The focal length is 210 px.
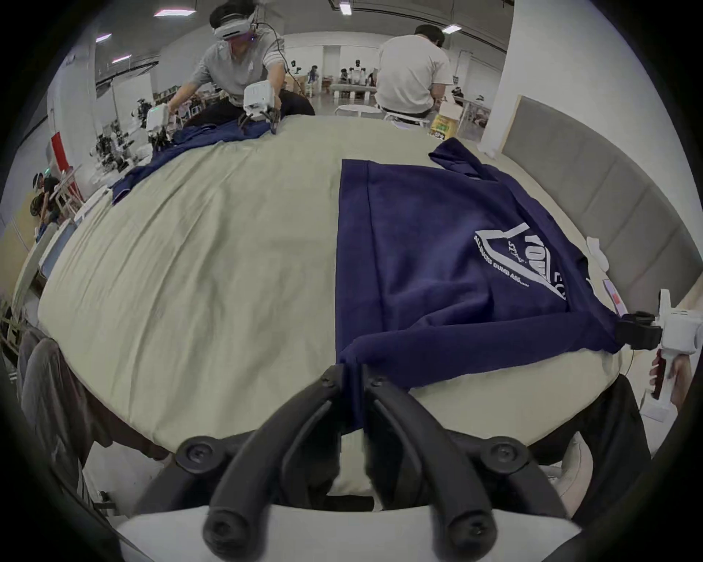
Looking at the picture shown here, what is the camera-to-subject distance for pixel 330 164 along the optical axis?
15.43 inches

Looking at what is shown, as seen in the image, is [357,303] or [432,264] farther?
[432,264]

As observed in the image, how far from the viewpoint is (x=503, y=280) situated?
242mm

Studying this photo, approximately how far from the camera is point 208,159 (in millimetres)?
424

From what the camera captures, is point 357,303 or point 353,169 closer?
point 357,303

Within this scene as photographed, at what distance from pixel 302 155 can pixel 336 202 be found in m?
0.222

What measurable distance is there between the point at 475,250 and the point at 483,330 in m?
0.163

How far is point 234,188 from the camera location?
32.6 cm

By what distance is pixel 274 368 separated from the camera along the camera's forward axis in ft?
0.552

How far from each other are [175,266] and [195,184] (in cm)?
25.6

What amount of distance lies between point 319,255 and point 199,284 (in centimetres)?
15.3

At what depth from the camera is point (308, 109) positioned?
78.0cm

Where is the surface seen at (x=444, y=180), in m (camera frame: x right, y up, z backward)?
(0.175, 0.192, -0.340)

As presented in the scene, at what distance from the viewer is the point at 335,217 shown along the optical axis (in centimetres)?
28.7

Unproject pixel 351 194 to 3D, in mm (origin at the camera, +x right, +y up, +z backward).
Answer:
(-1, 137, -311)

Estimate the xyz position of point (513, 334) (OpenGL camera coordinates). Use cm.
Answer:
(13.6, -4.5, -13.8)

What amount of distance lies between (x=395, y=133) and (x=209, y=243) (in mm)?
700

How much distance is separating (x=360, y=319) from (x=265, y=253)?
0.144 metres

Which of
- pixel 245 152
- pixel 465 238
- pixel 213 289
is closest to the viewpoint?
pixel 213 289

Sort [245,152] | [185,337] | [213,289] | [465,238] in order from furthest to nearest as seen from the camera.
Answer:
[245,152], [465,238], [213,289], [185,337]

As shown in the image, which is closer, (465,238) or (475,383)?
(475,383)

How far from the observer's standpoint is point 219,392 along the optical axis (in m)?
0.148

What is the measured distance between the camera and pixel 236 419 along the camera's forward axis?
137 millimetres
